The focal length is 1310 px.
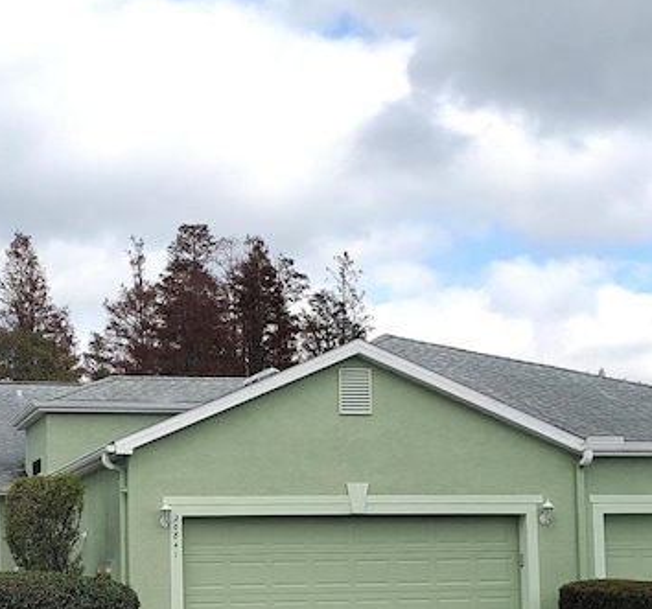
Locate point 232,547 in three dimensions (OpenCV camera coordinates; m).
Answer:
(-1.21, 3.18, 16.87)

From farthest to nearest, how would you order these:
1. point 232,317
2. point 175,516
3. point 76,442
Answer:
point 232,317
point 76,442
point 175,516

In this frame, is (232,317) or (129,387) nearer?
(129,387)

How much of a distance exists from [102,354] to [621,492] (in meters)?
35.7

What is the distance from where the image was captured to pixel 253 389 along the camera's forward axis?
1702 centimetres

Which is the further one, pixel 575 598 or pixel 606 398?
pixel 606 398

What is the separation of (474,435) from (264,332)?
1362 inches

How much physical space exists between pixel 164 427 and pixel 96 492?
2615 mm

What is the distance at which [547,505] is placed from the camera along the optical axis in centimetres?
1796

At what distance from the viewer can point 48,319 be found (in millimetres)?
51604

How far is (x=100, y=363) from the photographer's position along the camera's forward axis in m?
51.2

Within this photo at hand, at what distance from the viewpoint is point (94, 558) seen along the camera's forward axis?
734 inches

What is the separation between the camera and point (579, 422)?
19.7 meters

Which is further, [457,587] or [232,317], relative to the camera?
[232,317]

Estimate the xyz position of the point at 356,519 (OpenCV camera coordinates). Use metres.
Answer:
(0.41, 2.89, 17.44)

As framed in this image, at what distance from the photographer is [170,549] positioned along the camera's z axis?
16.4 metres

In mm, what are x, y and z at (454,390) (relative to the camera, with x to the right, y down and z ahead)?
(1737, 1182, 17853)

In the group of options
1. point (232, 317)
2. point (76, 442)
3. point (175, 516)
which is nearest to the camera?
point (175, 516)

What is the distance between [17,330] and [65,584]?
1487 inches

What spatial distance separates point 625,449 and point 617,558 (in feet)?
5.04

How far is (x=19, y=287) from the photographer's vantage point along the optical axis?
51.9 m

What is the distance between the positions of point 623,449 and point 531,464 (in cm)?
131

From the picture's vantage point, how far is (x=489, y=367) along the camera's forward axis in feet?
75.1
